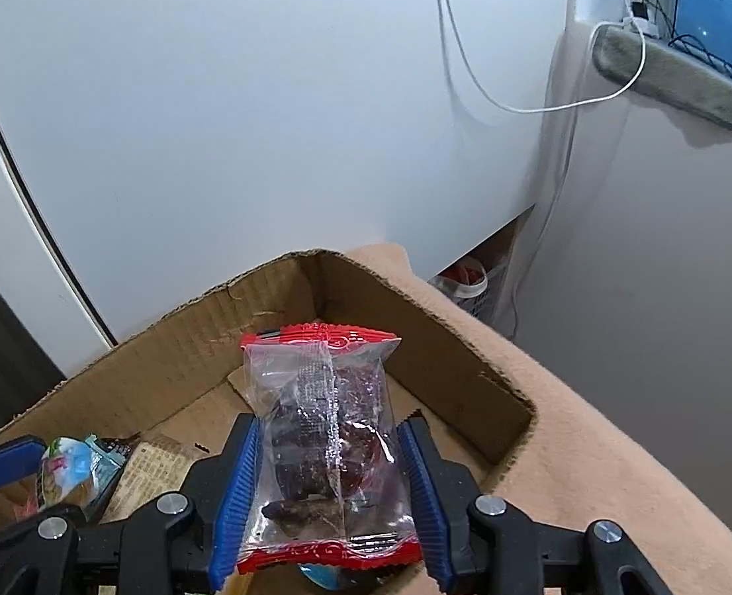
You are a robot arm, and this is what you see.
Looking at the spot at pixel (633, 453) and the spot at pixel (397, 137), the one further back is the spot at pixel (397, 137).
Looking through the camera, the spot at pixel (152, 303) is about ten inches away.
Of the spot at pixel (186, 40) and the spot at pixel (279, 53), the more remote from the camera is the spot at pixel (279, 53).
The range from the camera to the spot at pixel (345, 9) is nine inches.
The vector from the spot at pixel (152, 303) to the spot at pixel (130, 408) has a length of three inches.
From the lens, the spot at pixel (130, 408) is about eight inches away.
